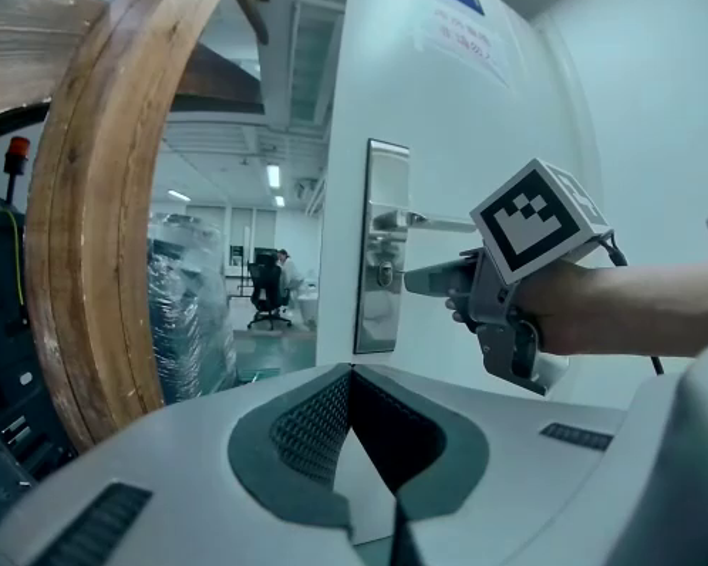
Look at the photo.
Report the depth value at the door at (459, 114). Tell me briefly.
Somewhere near 31.5 centimetres.
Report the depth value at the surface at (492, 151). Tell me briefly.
Somewhere near 34.7 centimetres.
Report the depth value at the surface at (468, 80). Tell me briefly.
Somewhere near 30.8 centimetres.
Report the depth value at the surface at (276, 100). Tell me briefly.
Somewhere near 148.6 centimetres.
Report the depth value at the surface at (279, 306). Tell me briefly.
Somewhere near 300.6 centimetres.
